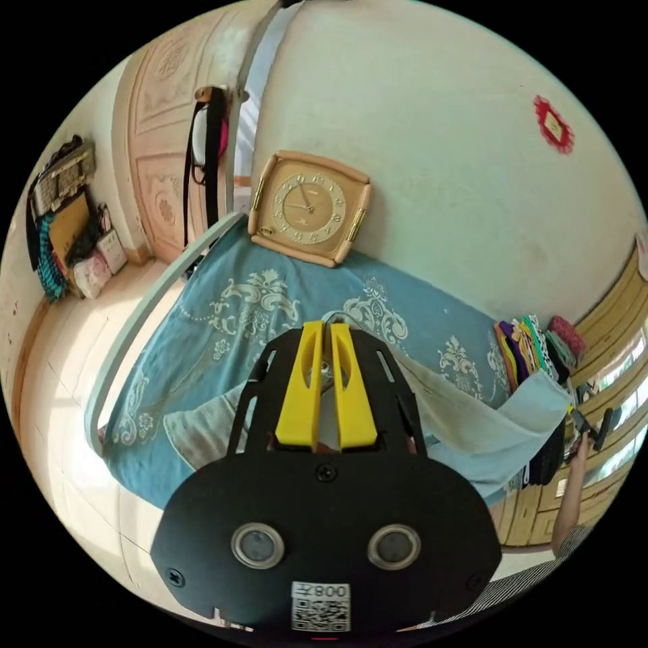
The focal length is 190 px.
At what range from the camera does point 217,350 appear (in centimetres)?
50.5

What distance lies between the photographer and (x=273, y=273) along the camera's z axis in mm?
728

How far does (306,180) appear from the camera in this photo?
0.649m

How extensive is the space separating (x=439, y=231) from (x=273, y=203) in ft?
2.618

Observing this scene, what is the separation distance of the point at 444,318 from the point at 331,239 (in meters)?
0.710

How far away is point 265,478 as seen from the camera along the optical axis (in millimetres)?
45

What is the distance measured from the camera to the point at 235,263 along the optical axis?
686 millimetres

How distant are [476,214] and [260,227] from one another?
40.65 inches

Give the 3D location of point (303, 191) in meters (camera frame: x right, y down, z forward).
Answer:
(-0.096, -0.586, 0.679)

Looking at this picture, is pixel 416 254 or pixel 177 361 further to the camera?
pixel 416 254

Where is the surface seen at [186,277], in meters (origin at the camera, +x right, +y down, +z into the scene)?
(-0.682, -0.252, 0.761)

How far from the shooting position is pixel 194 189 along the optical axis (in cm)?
67.5

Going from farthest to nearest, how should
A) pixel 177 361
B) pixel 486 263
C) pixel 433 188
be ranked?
pixel 486 263, pixel 433 188, pixel 177 361

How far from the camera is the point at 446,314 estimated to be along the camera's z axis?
92.7cm

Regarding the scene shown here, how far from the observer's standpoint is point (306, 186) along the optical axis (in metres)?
0.665

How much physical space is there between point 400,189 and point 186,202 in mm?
1023

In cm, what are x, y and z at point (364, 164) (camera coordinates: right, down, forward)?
(16.3, -68.7, 60.2)

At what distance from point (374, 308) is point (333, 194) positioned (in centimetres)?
51.9

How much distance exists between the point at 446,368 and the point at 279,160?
114.4cm

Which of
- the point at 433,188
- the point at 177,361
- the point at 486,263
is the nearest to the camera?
the point at 177,361

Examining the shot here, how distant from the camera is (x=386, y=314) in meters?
0.784

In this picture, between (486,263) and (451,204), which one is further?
(486,263)
